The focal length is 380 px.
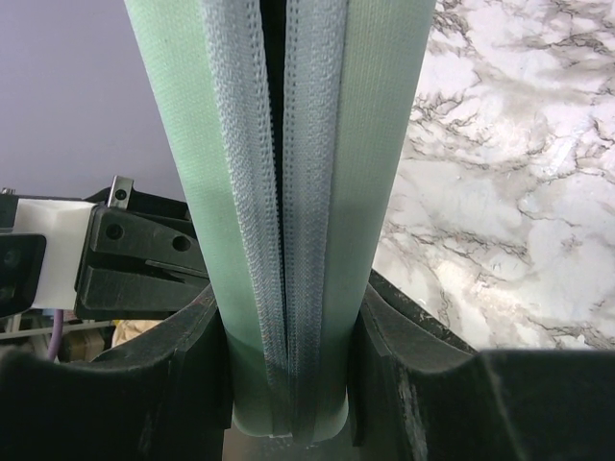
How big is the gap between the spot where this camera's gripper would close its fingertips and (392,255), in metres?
0.340

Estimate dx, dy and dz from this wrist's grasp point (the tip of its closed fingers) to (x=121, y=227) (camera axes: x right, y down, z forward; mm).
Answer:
(-89, -22, 41)

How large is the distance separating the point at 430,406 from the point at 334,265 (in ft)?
0.103

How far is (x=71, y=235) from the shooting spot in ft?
0.627

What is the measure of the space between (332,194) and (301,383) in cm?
5.7

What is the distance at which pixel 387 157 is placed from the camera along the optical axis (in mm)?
66

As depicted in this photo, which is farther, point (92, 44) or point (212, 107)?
point (92, 44)

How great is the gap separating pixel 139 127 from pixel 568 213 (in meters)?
0.634

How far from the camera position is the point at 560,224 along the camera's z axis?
34.9cm

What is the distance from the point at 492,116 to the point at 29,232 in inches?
16.15

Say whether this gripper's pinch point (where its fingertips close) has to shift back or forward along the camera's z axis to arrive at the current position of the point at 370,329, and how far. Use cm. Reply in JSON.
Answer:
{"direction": "back", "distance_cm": 5.8}

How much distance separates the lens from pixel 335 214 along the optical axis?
0.226ft

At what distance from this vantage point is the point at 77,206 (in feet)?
0.634

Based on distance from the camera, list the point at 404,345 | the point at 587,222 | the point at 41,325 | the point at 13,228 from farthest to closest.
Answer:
the point at 41,325 → the point at 587,222 → the point at 13,228 → the point at 404,345

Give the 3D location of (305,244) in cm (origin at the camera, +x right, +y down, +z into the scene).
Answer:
(-0.1, 0.2, 7.1)

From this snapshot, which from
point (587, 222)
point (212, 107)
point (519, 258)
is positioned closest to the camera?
point (212, 107)

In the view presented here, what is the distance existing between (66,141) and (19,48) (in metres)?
0.136

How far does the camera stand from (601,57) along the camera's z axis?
33.4 cm

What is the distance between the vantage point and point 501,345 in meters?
0.383

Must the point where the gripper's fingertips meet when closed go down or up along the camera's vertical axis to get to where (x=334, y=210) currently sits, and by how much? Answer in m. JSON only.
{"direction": "up", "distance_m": 0.024}

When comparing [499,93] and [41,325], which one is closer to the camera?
[499,93]

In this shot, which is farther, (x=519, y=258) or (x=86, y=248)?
(x=519, y=258)

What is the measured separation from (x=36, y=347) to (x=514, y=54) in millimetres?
2775

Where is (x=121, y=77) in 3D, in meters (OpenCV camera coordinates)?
(-0.297, -0.245, 0.589)

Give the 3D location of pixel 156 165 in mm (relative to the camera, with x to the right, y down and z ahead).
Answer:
(-287, -125, 702)

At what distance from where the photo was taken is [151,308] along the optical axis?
19.5 centimetres

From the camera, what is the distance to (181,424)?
7.8cm
